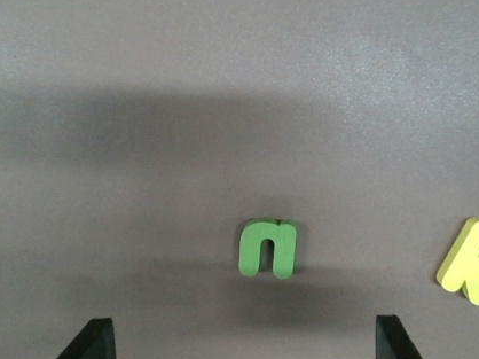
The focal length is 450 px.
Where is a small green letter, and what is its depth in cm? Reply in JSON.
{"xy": [258, 232], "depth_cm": 18.7}
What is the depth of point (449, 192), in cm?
19.0
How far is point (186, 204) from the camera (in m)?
0.192
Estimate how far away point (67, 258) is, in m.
0.195
